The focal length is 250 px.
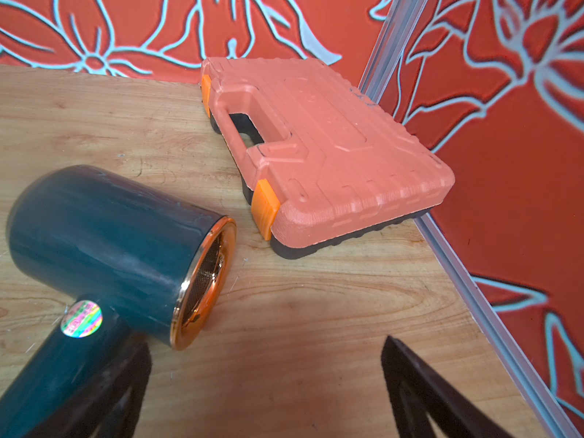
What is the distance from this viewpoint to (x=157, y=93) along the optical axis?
1.080 ft

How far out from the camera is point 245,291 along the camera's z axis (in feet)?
0.612

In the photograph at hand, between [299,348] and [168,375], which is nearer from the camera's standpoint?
[168,375]

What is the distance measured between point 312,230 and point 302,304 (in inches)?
2.20

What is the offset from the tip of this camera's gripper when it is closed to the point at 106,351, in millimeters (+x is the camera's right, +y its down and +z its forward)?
(-80, 11, 14)

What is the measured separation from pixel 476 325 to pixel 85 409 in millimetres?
265

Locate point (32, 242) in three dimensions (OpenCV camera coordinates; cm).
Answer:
(-13.5, 1.1, 11.3)

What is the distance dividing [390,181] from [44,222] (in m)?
0.240

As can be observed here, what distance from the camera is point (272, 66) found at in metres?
0.325

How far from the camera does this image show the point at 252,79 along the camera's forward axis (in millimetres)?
291

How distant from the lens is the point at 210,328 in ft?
0.540

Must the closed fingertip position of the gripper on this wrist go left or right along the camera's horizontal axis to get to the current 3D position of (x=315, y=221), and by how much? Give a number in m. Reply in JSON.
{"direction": "right", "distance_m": 0.025}

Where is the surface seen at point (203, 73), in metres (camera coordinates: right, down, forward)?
(-0.112, -0.170, 0.292)

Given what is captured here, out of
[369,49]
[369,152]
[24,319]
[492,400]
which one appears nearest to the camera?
[24,319]

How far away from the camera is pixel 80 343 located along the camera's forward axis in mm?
105

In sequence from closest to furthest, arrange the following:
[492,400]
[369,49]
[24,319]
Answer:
[24,319] → [492,400] → [369,49]

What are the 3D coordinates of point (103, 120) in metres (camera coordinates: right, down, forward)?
(-0.226, -0.110, 0.268)

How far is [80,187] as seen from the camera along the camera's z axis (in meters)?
0.125

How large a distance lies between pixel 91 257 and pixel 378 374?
0.189 metres

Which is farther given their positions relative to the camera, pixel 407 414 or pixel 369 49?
pixel 369 49

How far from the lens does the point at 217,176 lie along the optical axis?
0.255 meters

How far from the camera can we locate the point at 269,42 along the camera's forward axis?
0.393m

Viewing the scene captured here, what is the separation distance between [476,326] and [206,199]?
25.7 cm

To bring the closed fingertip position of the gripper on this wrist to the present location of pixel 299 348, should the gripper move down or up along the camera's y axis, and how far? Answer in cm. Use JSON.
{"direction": "down", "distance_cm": 3.5}

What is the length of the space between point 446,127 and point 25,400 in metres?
0.427

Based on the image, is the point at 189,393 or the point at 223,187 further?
the point at 223,187

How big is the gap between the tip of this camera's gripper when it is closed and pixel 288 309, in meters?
0.093
